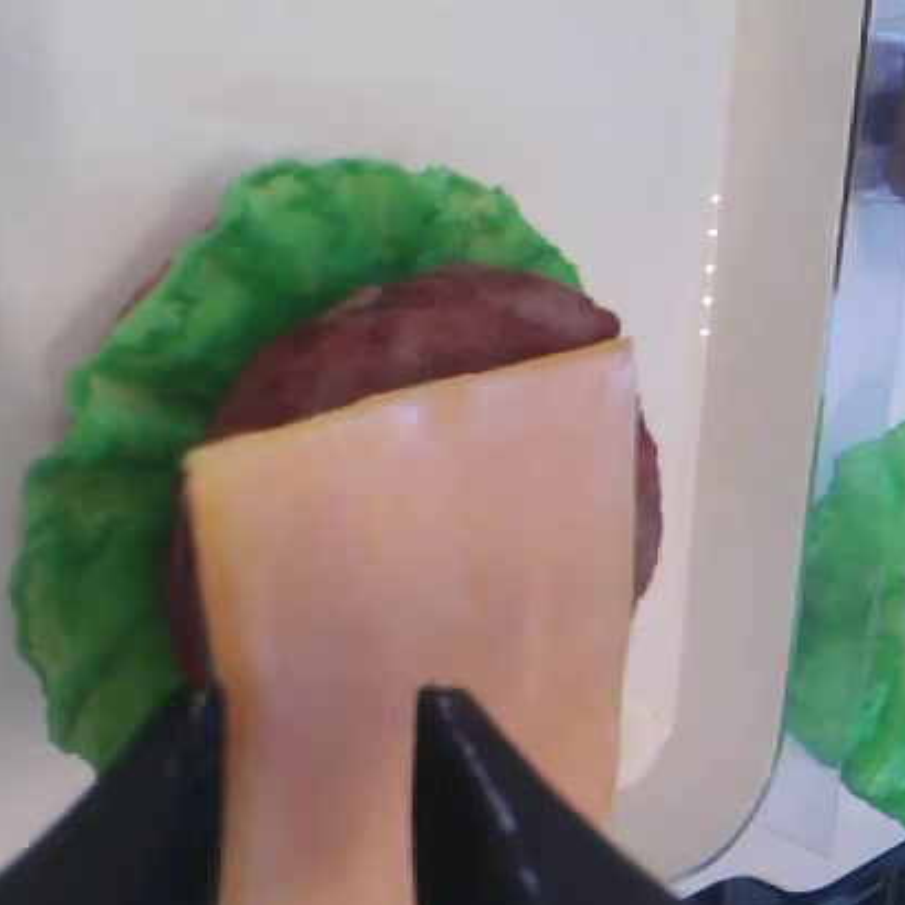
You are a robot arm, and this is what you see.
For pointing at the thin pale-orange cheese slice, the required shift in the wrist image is up.
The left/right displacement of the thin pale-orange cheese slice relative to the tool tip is 1.5 cm right.
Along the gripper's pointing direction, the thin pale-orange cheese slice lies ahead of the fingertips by 2.4 cm.
